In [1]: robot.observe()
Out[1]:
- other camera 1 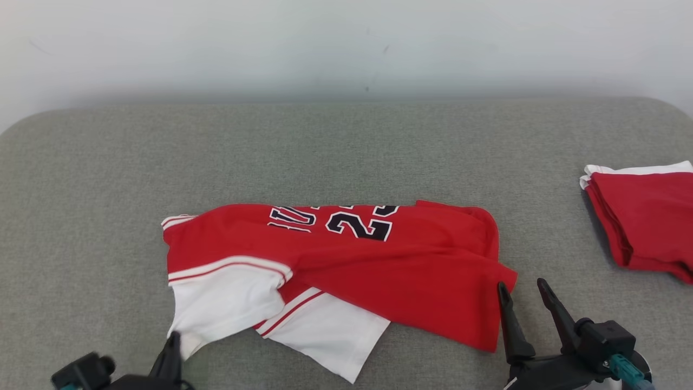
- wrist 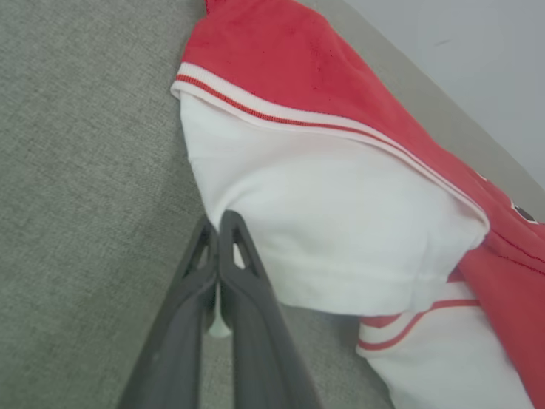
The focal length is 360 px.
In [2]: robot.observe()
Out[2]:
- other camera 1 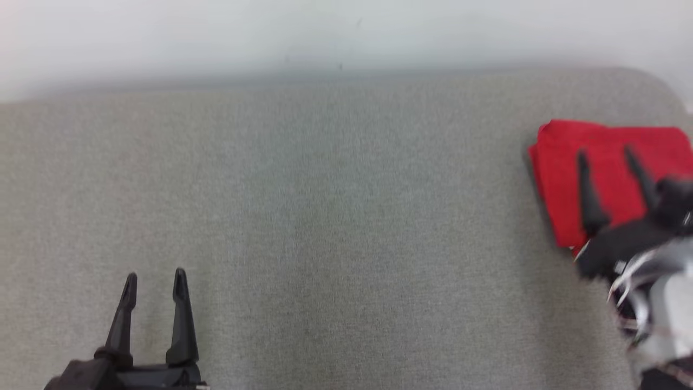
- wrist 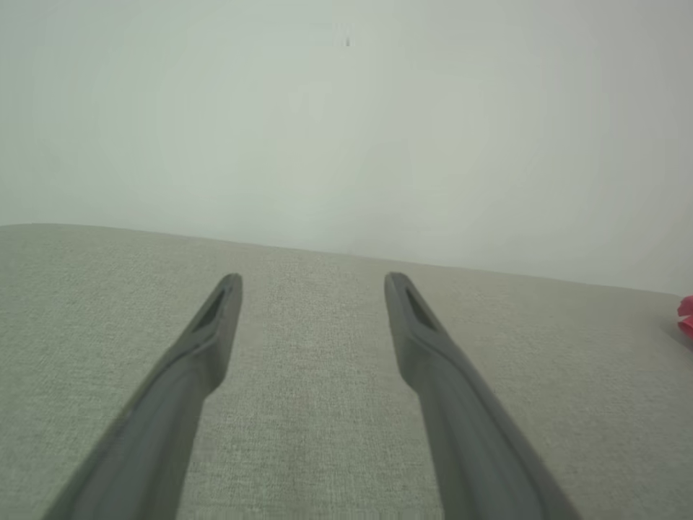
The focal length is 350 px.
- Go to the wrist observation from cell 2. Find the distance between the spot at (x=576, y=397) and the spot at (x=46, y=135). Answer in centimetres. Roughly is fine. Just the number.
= 70
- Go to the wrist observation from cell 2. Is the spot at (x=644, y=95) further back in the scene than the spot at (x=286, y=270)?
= Yes
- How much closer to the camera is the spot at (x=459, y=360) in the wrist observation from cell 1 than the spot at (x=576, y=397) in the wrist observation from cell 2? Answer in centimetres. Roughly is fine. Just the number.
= 8
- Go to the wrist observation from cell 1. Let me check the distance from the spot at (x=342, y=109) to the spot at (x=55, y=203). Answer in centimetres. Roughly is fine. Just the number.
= 14
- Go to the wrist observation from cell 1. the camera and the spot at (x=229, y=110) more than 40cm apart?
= No
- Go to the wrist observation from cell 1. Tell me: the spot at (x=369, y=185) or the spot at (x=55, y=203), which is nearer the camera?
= spot at (x=55, y=203)
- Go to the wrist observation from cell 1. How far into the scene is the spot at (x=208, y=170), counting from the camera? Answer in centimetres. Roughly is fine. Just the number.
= 14
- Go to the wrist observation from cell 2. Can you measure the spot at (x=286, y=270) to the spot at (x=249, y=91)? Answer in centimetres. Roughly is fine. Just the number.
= 28
